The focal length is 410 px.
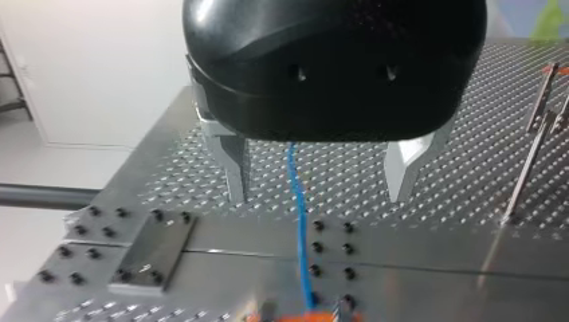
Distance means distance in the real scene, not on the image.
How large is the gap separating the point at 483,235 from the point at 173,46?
4.496ft

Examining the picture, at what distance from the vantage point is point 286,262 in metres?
0.382

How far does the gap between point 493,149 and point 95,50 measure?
148.7 centimetres

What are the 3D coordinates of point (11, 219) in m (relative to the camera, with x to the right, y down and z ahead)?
(-1.012, 0.167, 1.488)

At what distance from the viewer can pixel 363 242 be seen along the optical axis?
0.404 meters

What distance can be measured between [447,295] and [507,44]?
0.740 m

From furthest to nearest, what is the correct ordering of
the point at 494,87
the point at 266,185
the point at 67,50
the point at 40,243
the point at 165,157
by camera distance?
the point at 67,50
the point at 40,243
the point at 494,87
the point at 165,157
the point at 266,185

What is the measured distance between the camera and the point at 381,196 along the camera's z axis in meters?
0.463

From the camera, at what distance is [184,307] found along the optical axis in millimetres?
342

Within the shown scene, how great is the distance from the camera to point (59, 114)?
1.748 m

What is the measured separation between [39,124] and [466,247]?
74.87 inches

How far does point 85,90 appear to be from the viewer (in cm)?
166.4

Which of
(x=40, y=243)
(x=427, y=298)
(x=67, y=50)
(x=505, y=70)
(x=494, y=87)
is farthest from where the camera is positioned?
(x=67, y=50)

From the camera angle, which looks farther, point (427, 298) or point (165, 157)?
point (165, 157)

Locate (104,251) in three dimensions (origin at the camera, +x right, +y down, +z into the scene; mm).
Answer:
(-179, 75, 395)

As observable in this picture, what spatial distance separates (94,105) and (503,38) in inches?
59.39

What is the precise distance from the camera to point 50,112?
174.8 cm

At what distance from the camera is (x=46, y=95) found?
1700 millimetres

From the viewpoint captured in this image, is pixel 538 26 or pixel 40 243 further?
pixel 40 243

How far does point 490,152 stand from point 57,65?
1.640m

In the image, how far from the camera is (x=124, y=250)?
396mm

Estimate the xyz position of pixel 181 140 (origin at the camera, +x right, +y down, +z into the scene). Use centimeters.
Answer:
(-15.0, -4.7, 56.8)
